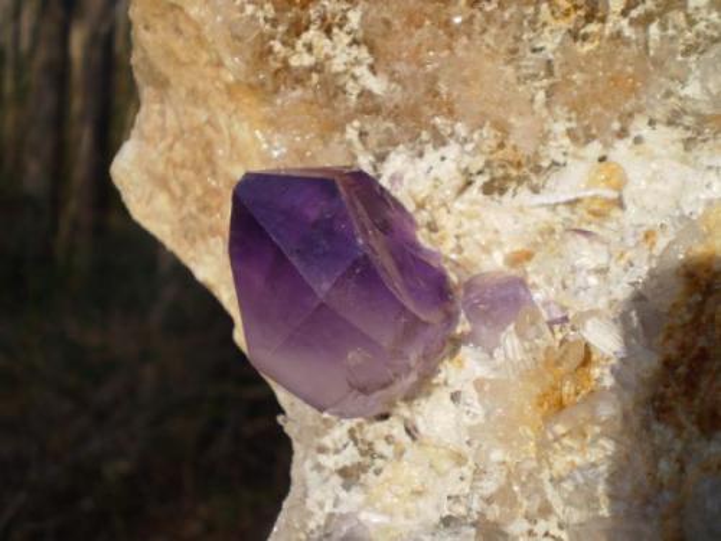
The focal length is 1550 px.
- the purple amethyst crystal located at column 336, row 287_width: 0.020 m
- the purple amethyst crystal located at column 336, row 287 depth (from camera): 0.158 m
